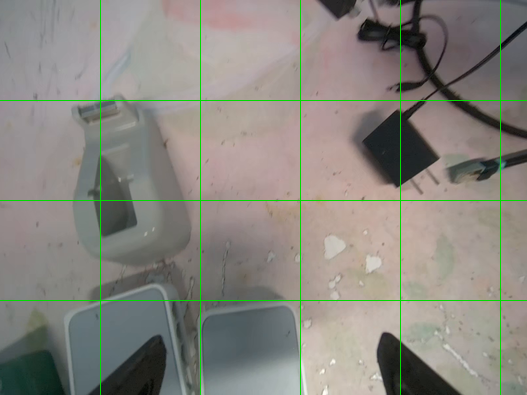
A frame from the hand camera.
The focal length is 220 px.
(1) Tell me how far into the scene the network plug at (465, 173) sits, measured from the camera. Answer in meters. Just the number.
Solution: 0.196
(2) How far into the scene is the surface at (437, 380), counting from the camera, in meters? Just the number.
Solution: 0.061
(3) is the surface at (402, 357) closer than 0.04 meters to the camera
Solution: no
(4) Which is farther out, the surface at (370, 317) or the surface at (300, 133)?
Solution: surface at (300, 133)
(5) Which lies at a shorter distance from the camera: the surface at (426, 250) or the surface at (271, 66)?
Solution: surface at (426, 250)
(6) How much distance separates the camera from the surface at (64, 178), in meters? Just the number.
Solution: 0.204
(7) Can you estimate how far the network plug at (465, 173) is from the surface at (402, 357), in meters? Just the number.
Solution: 0.197
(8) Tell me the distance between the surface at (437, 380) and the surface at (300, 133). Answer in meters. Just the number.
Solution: 0.191
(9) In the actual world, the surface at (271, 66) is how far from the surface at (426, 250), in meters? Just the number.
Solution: 0.223
